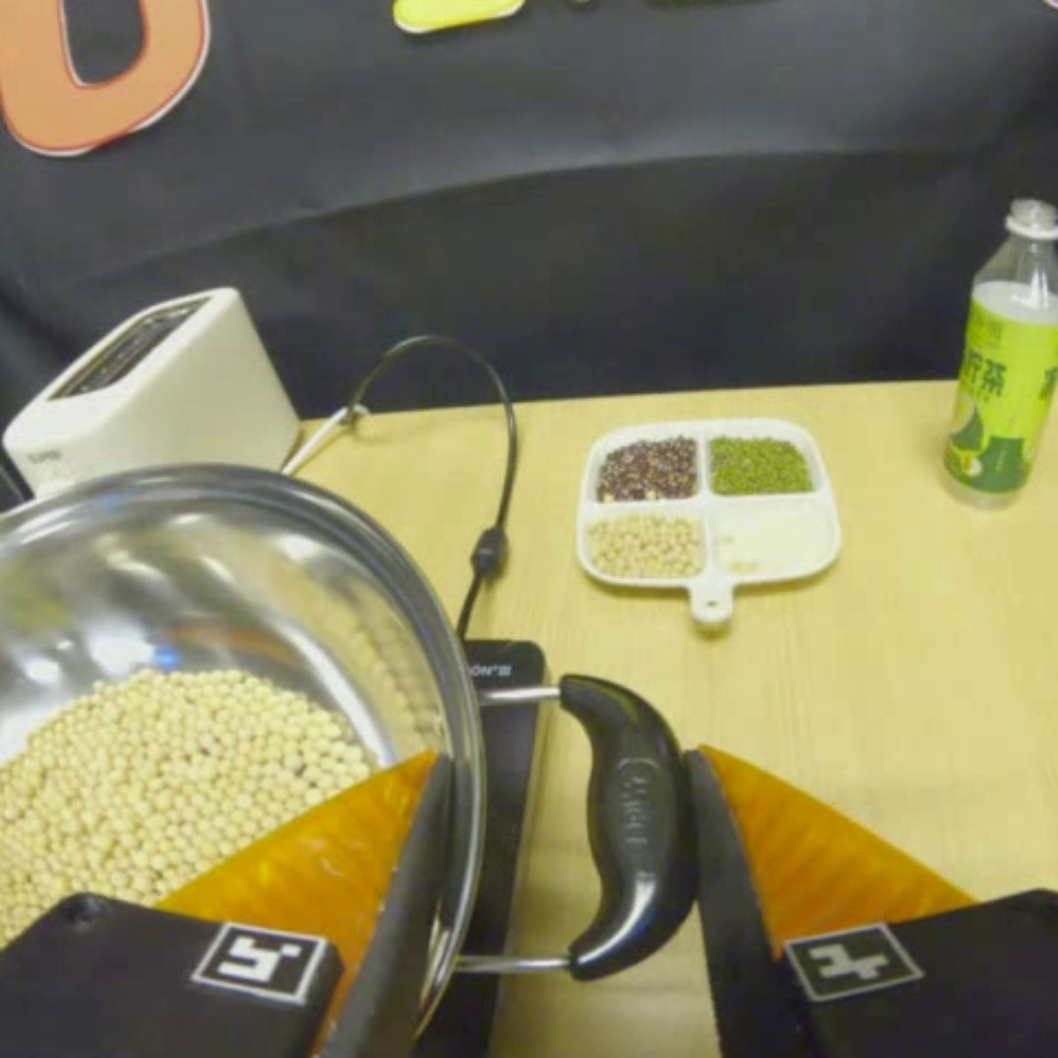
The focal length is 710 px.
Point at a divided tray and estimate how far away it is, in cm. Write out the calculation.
Position in the image: (709, 504)
Edge pixels: (575, 528), (838, 515)
Size in the image = √((838 - 575)² + (528 - 515)²) = 263 px
Real size ≈ 16.3 cm
Distance from the camera = focal length · real size / size in the image = 710 · 16.3 / 263 = 44.0 cm
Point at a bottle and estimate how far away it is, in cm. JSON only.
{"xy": [1010, 361], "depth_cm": 33.2}
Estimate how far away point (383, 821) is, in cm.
11.2
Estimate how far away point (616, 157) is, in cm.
53.9
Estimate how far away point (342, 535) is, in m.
0.203
